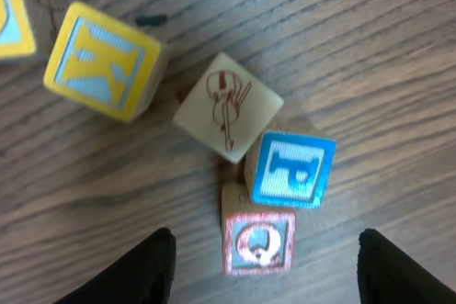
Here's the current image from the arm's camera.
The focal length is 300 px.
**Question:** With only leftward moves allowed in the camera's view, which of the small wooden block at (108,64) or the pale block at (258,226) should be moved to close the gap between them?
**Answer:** the pale block

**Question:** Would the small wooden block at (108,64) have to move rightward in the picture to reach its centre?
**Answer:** yes

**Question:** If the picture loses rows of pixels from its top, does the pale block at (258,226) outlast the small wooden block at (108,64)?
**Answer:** yes

